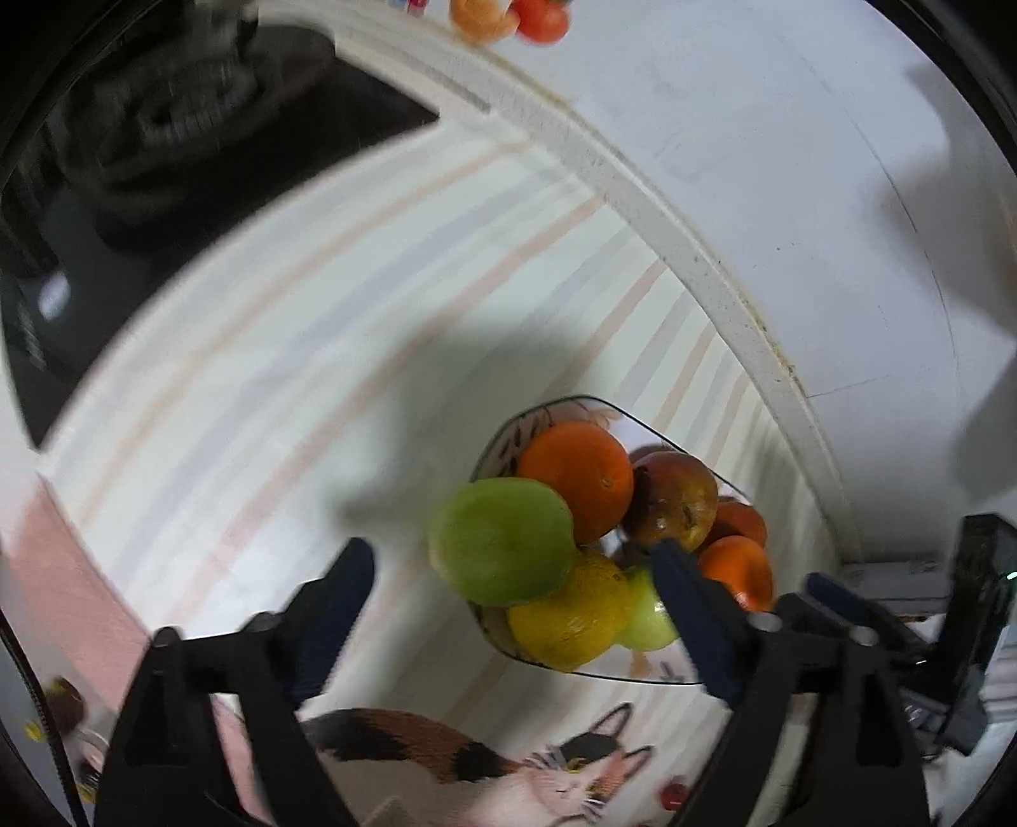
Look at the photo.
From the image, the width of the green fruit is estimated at 58 mm.
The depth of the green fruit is 136 mm.
